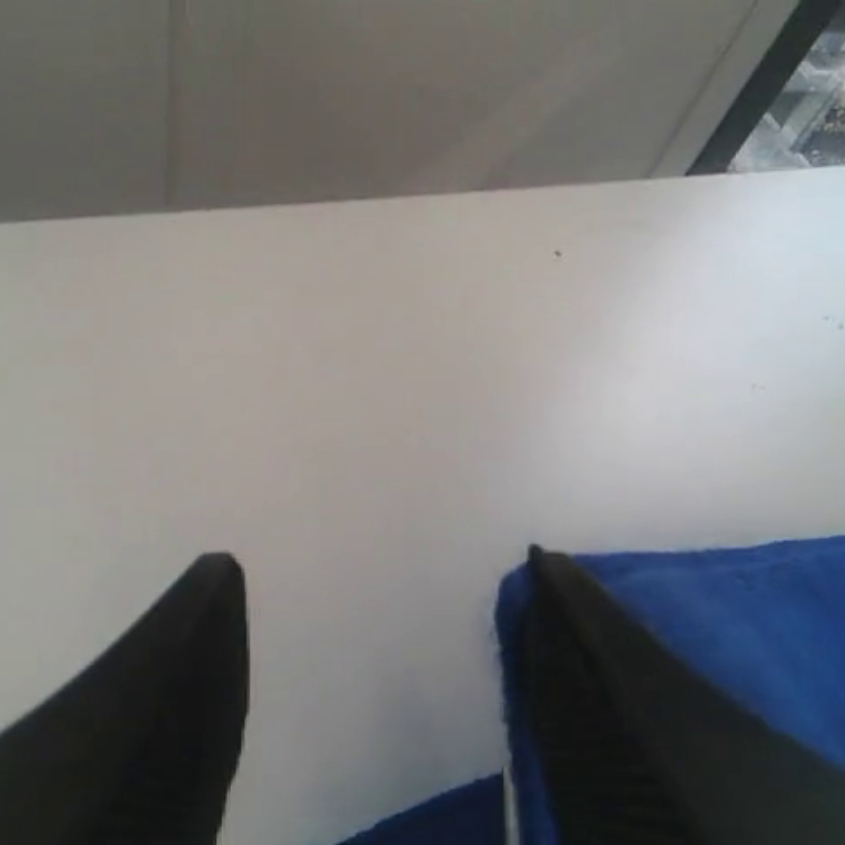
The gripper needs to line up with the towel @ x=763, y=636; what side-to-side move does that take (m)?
right: 0.123
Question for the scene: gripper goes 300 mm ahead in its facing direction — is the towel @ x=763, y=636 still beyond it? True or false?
False
